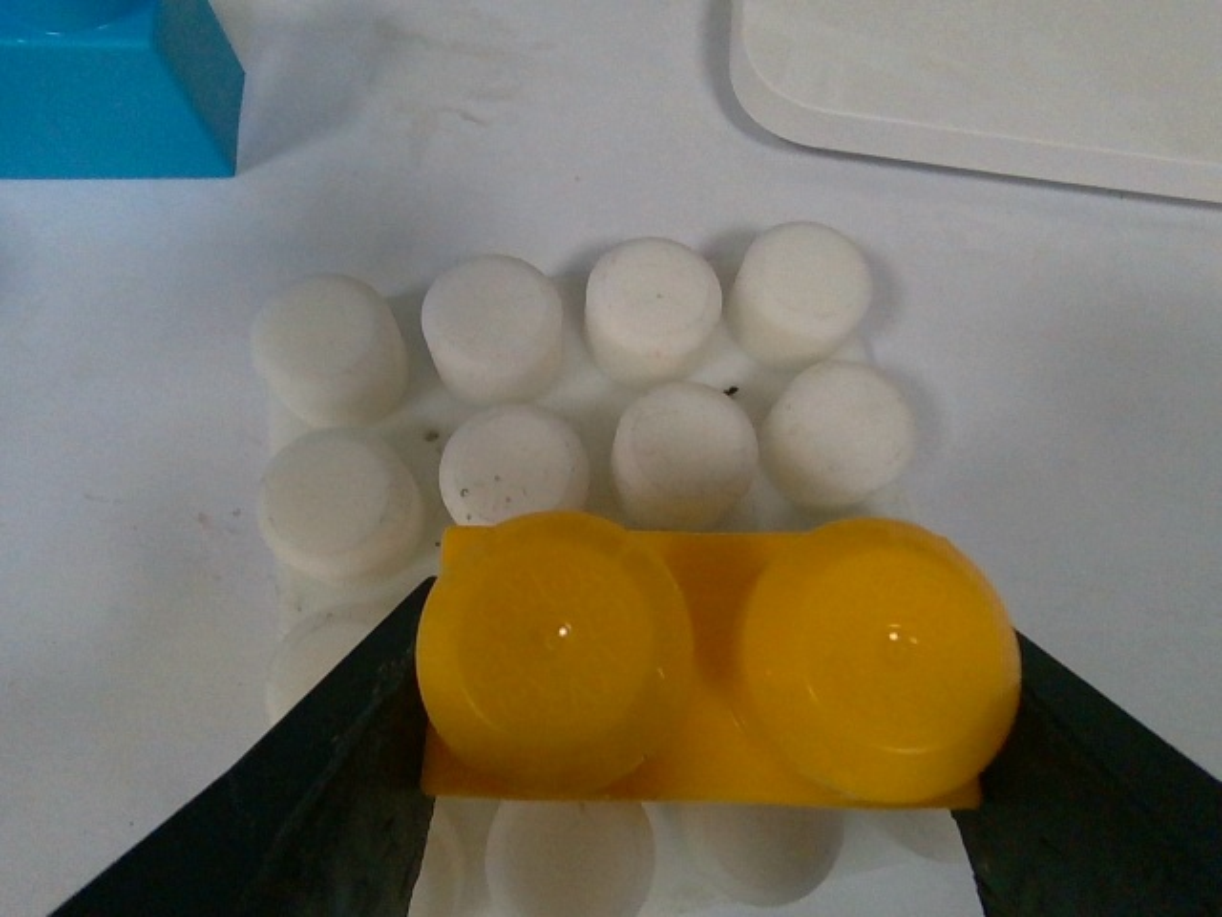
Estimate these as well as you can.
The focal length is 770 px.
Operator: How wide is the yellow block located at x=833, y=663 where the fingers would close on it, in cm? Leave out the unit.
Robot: 2.8
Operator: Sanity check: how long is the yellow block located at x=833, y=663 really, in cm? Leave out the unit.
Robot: 5.7
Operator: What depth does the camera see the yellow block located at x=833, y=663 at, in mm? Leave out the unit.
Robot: 69
